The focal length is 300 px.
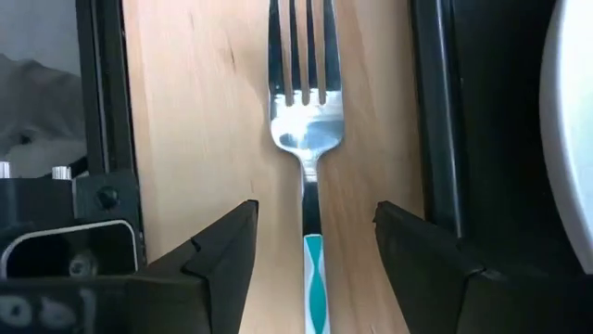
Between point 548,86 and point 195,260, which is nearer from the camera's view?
point 195,260

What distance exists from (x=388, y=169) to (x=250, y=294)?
2.75 inches

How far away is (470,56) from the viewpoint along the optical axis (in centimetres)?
10.8

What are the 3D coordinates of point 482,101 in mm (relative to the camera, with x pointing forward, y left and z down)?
(106, -66, -23)

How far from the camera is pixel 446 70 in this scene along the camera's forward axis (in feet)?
0.314

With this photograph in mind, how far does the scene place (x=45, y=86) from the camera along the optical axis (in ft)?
0.407

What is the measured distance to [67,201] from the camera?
95mm

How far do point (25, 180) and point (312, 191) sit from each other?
87mm

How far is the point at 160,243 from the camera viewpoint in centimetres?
11.7

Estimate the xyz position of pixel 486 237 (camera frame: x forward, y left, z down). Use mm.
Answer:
(102, -65, 24)

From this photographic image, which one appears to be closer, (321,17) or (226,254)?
(226,254)

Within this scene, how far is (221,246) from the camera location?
0.071 meters

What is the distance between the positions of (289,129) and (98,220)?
7.3cm

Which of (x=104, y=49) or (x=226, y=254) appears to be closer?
(x=226, y=254)

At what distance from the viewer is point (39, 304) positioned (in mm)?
34

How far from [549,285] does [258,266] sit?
0.088m

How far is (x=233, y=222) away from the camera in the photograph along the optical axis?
0.085m

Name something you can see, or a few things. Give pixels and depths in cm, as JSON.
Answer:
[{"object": "teal-patterned handle", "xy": [316, 284], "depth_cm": 10.7}]
